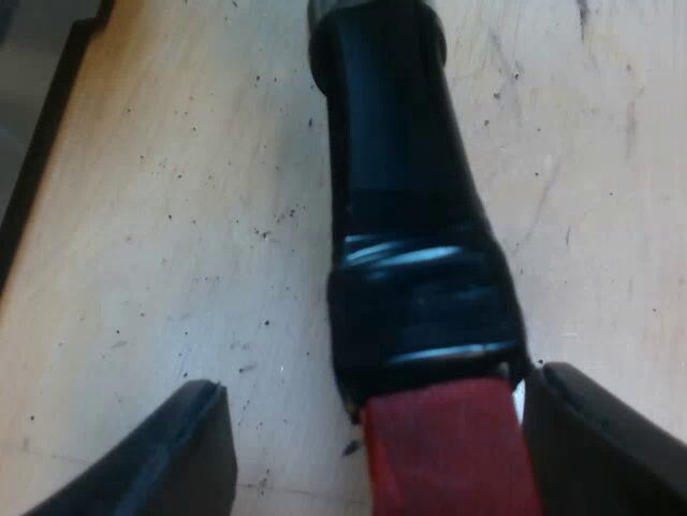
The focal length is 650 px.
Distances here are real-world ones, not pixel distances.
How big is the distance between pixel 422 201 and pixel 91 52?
9.82 inches

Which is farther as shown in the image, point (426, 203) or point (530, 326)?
point (530, 326)

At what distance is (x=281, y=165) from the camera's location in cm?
27.2

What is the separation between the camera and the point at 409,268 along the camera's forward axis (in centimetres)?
9.9

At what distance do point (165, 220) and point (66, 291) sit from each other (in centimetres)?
4.8

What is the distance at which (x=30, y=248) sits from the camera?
0.27m

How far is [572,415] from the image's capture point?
0.10 metres

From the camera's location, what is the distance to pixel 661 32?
27.4 centimetres

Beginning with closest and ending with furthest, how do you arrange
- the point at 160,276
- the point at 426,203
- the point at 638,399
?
1. the point at 426,203
2. the point at 638,399
3. the point at 160,276

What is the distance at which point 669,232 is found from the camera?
24.7 cm

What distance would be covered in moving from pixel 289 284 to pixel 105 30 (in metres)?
0.15

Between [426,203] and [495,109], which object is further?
[495,109]

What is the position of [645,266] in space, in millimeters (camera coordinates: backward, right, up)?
(-244, 109, 3)

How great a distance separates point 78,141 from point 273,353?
0.13m

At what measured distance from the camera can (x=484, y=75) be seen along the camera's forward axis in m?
0.28

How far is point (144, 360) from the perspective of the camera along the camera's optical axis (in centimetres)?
25.1

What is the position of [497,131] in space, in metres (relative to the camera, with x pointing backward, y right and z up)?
(-0.267, 0.059, 0.058)
